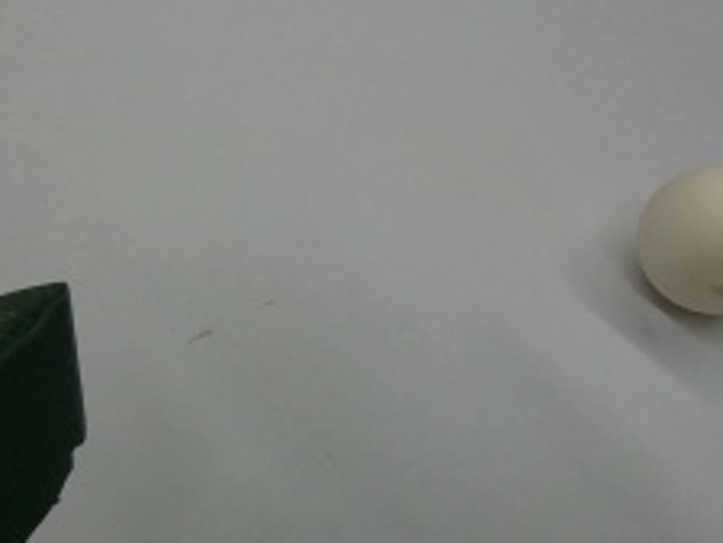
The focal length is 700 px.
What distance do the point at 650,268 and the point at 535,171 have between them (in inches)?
2.06

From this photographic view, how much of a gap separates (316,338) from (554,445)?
6.2cm

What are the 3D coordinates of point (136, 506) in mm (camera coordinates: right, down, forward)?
(-46, 48, 142)

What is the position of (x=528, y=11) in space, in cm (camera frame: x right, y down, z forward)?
(6.8, -10.7, 28.5)

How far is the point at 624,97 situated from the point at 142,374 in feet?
0.65

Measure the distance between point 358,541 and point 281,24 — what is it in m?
0.18

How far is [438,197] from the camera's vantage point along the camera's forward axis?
0.687 ft

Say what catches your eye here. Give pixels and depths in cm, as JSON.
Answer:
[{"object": "ball", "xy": [718, 236], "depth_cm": 17.3}]

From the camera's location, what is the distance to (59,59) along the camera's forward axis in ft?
0.73

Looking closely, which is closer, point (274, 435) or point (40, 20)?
point (274, 435)

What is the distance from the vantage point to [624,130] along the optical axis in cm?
24.5

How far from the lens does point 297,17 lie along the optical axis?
257 mm

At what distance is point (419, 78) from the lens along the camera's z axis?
245mm

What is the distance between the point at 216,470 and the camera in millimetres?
149

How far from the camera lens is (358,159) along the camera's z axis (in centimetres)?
21.5

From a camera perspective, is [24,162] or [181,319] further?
[24,162]

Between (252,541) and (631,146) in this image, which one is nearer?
(252,541)

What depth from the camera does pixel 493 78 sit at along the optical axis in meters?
0.25
